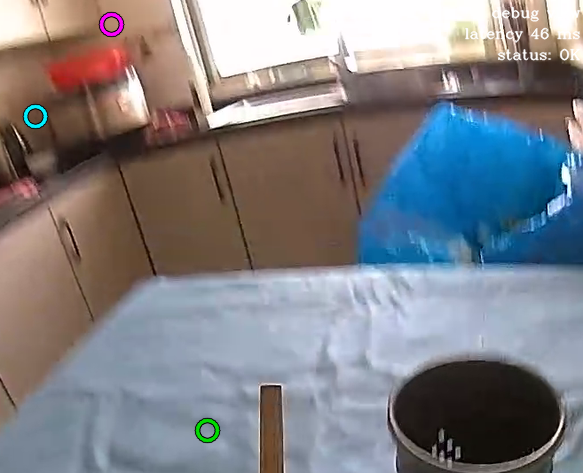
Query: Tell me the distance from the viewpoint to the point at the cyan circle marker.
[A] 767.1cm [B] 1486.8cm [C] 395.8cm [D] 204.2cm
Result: D
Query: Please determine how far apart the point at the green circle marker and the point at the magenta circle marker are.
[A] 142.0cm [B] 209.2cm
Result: B
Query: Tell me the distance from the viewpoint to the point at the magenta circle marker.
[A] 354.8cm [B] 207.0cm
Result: B
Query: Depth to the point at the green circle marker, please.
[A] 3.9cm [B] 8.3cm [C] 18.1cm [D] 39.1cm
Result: D
